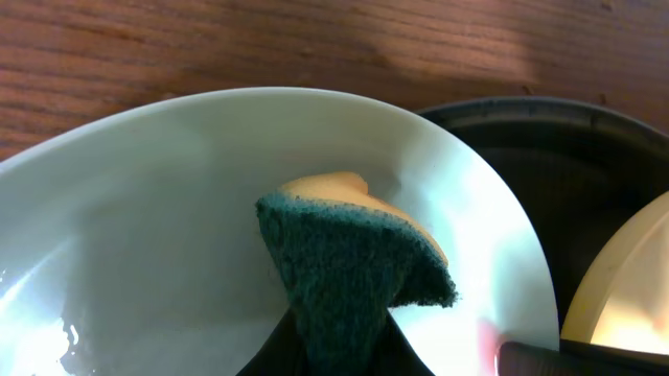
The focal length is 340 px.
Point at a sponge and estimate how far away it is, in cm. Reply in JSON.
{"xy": [361, 261], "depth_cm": 6.7}
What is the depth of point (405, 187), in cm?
11.7
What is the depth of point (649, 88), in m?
0.173
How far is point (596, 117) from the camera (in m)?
0.136
